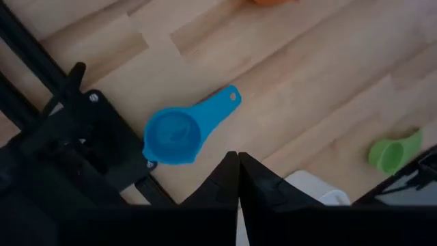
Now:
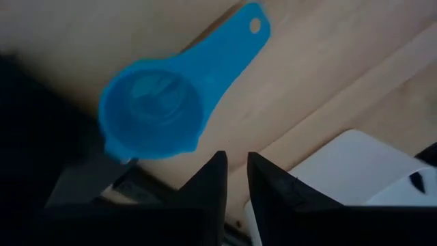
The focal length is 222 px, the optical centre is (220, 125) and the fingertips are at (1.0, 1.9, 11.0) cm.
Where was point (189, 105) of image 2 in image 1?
[192, 135]
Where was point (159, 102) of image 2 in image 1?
[175, 133]
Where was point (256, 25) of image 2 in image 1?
[233, 96]
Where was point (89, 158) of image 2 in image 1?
[128, 160]
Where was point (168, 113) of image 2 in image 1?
[180, 139]
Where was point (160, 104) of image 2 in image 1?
[176, 134]
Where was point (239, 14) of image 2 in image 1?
[224, 90]
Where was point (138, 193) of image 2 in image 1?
[152, 192]
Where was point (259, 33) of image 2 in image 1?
[235, 100]
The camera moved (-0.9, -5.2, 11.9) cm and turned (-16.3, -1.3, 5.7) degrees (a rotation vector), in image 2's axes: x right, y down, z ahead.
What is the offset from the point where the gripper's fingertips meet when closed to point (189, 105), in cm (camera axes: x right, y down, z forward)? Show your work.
Match in image 1: (192, 135)
Lens distortion: small
Corrected for the turn = (192, 135) rotated by (16.3, 1.3, -5.7) degrees = (194, 74)
Shift in y = 74 - 105 = -31 px
Pixels from centre = 74 - 125 = -51 px
Depth = (focal length * move down - pixels from centre * move ahead) / shift = (222 * (-5.2) - (-51) * 11.9) / (-31) = (-1154.4 - (-606.9)) / (-31) = -547.5 / (-31) = 17.7 cm
Right of the camera = (x - centre x) * depth / focal length = (189 - 220) * 17.7 / 222 = -2.5 cm
Down from the camera = (y - centre y) * depth / focal length = (105 - 125) * 17.7 / 222 = -1.6 cm
Offset = (right, down, depth) - fingertips = (-2.5, -1.6, 17.7) - (1.0, 1.9, 11.0) = (-3.5, -3.5, 6.7) cm
Between the fingers? no
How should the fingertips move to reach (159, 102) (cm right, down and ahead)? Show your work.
Match in image 1: (175, 133)
Lens distortion: small
Corrected for the turn = (175, 133) rotated by (16.3, 1.3, -5.7) degrees = (177, 73)
Shift in y = 73 - 102 = -29 px
Pixels from centre = 73 - 125 = -52 px
Depth = (focal length * move down - pixels from centre * move ahead) / shift = (222 * (-5.2) - (-52) * 11.9) / (-29) = (-1154.4 - (-618.8)) / (-29) = -535.6 / (-29) = 18.5 cm
Right of the camera = (x - centre x) * depth / focal length = (159 - 220) * 18.5 / 222 = -5.1 cm
Down from the camera = (y - centre y) * depth / focal length = (102 - 125) * 18.5 / 222 = -1.9 cm
Offset = (right, down, depth) - fingertips = (-5.1, -1.9, 18.5) - (1.0, 1.9, 11.0) = (-6.1, -3.8, 7.5) cm
Between the fingers? no
